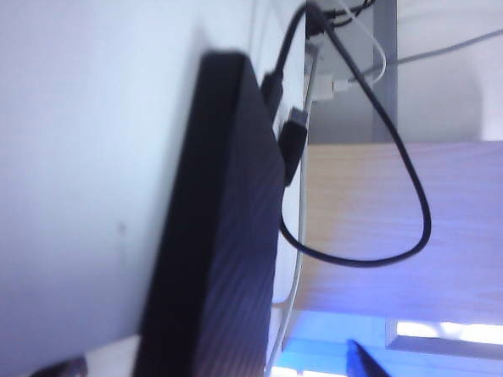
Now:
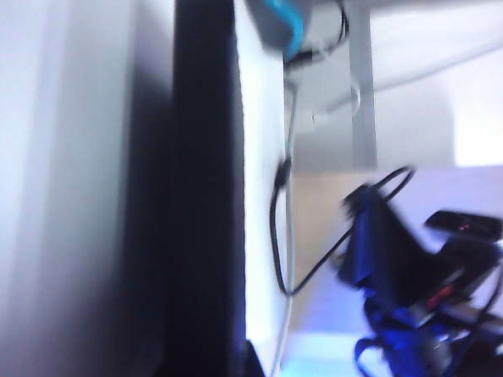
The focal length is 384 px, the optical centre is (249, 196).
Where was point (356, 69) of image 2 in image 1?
[381, 39]
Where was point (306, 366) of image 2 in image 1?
[308, 347]
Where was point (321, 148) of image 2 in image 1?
[337, 121]
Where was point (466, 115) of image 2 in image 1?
[495, 93]
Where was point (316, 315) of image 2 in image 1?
[323, 293]
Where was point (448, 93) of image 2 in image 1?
[478, 68]
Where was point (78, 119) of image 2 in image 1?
out of view
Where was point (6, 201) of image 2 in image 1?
out of view
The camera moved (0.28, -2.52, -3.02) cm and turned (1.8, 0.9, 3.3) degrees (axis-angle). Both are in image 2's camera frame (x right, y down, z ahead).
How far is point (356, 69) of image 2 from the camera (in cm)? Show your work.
Match in image 1: (381, 39)
Lens distortion: small
Corrected for the turn = (381, 39) rotated by (-1.8, -0.9, -3.3) degrees = (364, 47)
Parallax in y = 47 - 69 = -22 px
Pixels from centre = 47 - 196 = -149 px
Depth = (focal length * move down - pixels from centre * move ahead) / parallax = (384 * (-2.52) - (-149) * (-3.02)) / (-22) = (-967.68 - 449.98) / (-22) = -1417.66 / (-22) = 64.4 cm
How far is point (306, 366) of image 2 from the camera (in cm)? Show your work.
Match in image 1: (308, 347)
Lens distortion: small
Corrected for the turn = (308, 347) rotated by (-1.8, -0.9, -3.3) degrees = (312, 357)
Parallax in y = 357 - 366 = -9 px, too small to triangulate
Depth by eye ≈ 60.2 cm
